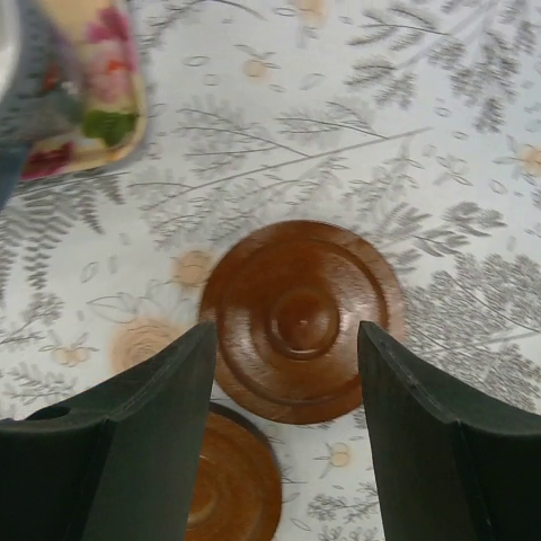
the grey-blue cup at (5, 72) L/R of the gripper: left
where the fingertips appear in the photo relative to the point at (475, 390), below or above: above
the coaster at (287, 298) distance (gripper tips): 82 millimetres
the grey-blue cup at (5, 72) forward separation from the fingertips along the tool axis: 50 millimetres
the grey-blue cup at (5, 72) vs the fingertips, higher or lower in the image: higher
